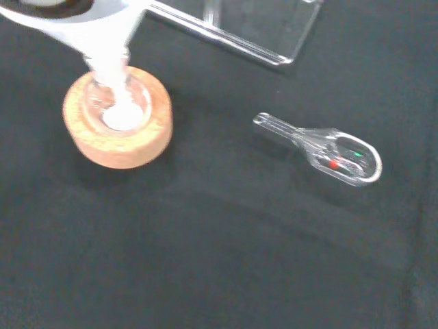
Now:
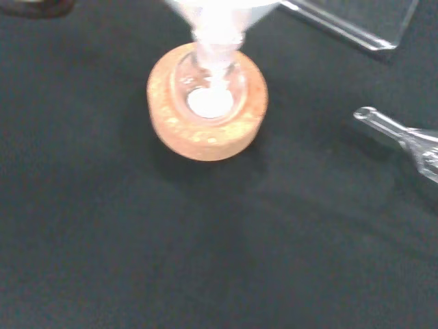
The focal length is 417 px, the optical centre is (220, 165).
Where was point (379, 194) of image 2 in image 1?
[277, 187]
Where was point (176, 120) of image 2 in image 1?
[88, 133]
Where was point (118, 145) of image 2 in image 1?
[43, 159]
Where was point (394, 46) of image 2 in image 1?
[291, 60]
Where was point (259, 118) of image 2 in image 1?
[163, 127]
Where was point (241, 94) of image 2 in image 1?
[146, 108]
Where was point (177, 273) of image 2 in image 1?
[95, 265]
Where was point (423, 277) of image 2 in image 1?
[315, 255]
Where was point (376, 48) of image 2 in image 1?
[276, 63]
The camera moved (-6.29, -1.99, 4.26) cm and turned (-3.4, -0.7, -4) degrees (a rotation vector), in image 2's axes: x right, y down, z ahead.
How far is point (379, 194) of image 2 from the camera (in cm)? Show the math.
Same point in image 1: (277, 187)
Lens distortion: small
With the camera's turn undone = (277, 187) rotated by (3.4, 0.7, 4) degrees = (281, 166)
Disparity in x = 281 - 379 = -98 px
Pixels from centre = 281 - 220 = 61 px
Depth = (focal length * move right - pixels from centre * move ahead) / disparity = (417 * (-6.29) - 61 * 4.26) / (-98) = (-2622.93 - 259.86) / (-98) = -2882.79 / (-98) = 29.4 cm
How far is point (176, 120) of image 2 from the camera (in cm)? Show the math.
Same point in image 1: (88, 133)
Lens distortion: small
With the camera's turn undone = (88, 133) rotated by (3.4, 0.7, 4) degrees = (96, 99)
Disparity in x = 96 - 176 = -80 px
Pixels from centre = 96 - 220 = -124 px
Depth = (focal length * move right - pixels from centre * move ahead) / disparity = (417 * (-6.29) - (-124) * 4.26) / (-80) = (-2622.93 - (-528.24)) / (-80) = -2094.69 / (-80) = 26.2 cm
